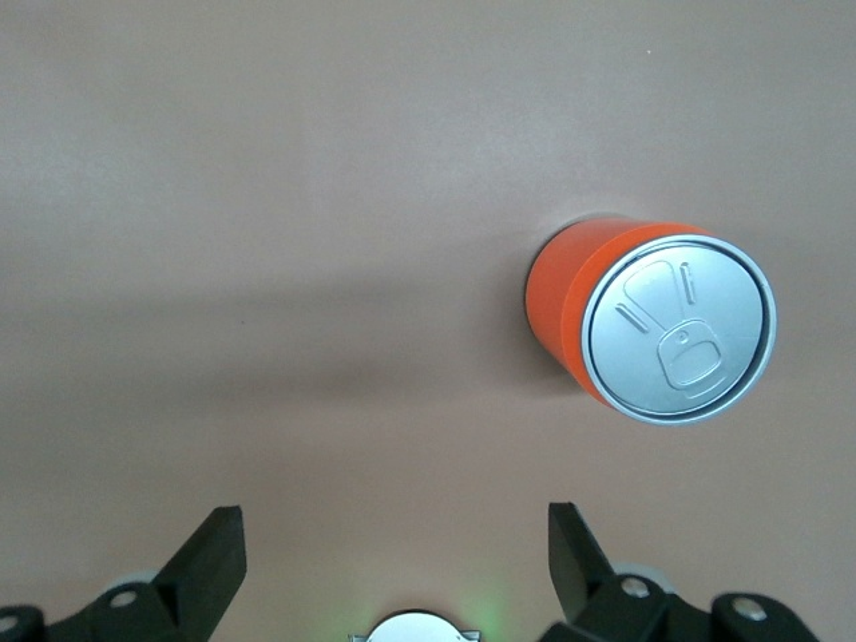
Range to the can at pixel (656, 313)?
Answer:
16.7 inches.
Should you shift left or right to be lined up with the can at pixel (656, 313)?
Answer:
Right.
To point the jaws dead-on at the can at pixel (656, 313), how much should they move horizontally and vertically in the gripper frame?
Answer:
Right by 7.8 inches, up by 1.5 inches.
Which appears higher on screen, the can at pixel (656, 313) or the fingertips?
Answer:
The can at pixel (656, 313).
